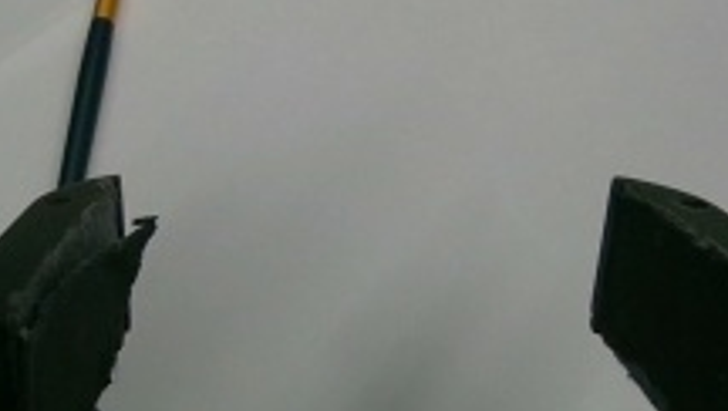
how much deeper in the frame is point (18,48) than point (503,294)
Answer in a sentence.

That's about 2.9 cm.

how much deeper in the frame is point (433,355) than point (702,318)
Answer in a sentence.

That's about 9.6 cm.

Does the gap between the lens and point (163,368) exceed 11 cm? Write 1 for yes and 0 for no.

1

For the log: distance between point (702,318) and point (433,355)? Tell me briefly.

Approximately 10.1 cm.

So is point (443,261) further from the camera than 10 cm, would you say? Write 1 for yes and 0 for no.

1

What's the range from the camera to point (325,200)? Tell me briefly.

20.0 cm from the camera.

How far does point (163,368) sit from point (325,200)? Answer in a sentence.

I get 6.2 cm.

